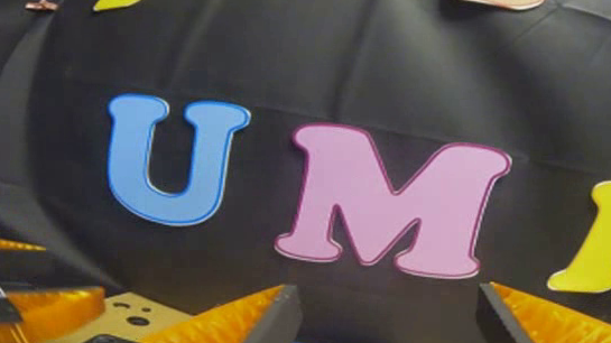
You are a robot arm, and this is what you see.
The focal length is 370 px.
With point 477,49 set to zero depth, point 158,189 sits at 5 inches.
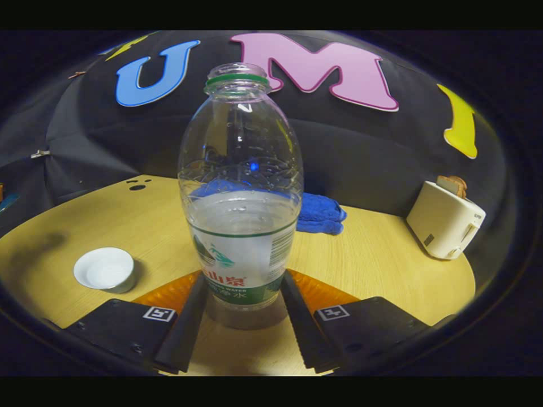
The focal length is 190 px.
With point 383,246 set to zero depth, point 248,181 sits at -8 inches.
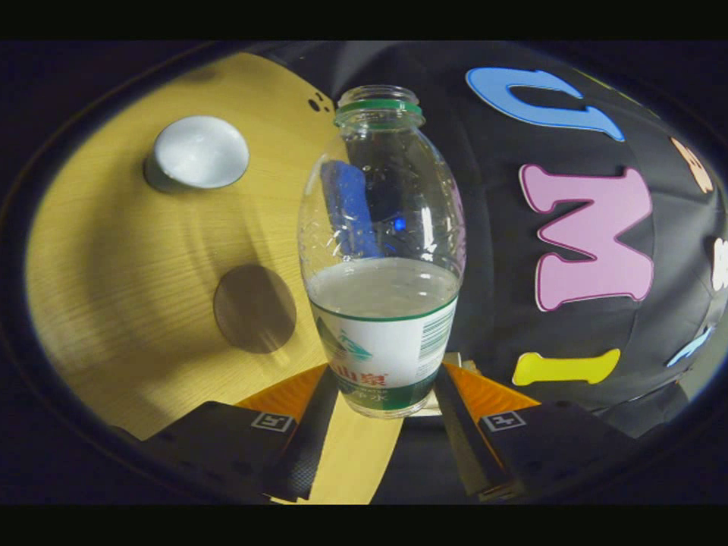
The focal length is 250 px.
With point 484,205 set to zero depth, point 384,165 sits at -15 inches.
